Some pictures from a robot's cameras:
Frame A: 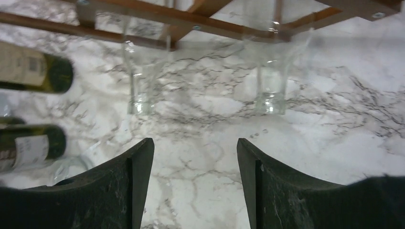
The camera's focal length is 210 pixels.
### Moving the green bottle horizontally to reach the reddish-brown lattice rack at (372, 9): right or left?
right

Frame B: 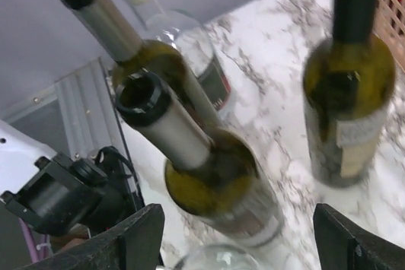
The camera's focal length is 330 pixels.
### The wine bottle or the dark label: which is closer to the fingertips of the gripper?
wine bottle

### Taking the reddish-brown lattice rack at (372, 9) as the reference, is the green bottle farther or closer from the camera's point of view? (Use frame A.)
farther

